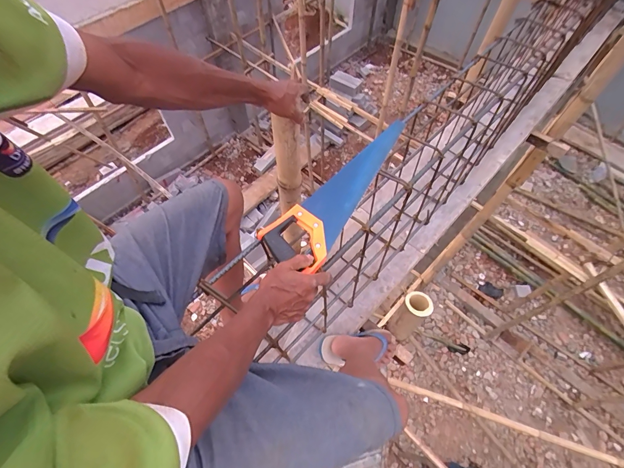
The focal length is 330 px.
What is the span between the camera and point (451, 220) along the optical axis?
1.236 m

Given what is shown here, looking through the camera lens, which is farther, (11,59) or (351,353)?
(351,353)

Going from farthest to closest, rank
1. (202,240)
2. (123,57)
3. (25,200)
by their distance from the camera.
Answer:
(202,240) → (123,57) → (25,200)

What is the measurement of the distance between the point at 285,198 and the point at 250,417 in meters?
0.607

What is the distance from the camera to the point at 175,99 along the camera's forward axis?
17.26 inches

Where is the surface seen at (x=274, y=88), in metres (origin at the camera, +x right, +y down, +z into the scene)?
(-0.068, -0.265, 0.610)

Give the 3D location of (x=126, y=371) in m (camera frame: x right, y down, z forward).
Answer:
(-0.174, 0.129, 0.311)

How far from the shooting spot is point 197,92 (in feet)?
1.529

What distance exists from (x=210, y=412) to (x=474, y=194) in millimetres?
1237

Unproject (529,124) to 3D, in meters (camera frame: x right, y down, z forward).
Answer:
(1.027, -0.514, 1.569)

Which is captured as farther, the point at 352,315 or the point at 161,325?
the point at 352,315

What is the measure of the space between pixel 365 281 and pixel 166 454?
92.6cm

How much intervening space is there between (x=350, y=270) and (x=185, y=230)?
63.9 cm

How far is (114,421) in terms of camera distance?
235 mm

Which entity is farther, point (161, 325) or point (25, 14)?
point (161, 325)

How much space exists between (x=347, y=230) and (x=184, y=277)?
73.3cm

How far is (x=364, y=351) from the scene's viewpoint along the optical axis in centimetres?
91.3

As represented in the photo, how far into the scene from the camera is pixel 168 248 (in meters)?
0.558

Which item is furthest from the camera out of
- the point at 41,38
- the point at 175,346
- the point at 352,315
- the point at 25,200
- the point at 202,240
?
the point at 352,315

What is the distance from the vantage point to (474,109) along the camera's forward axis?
4.503 feet

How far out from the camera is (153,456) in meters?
0.228

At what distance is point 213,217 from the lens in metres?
0.646

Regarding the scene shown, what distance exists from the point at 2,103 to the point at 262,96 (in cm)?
38.6
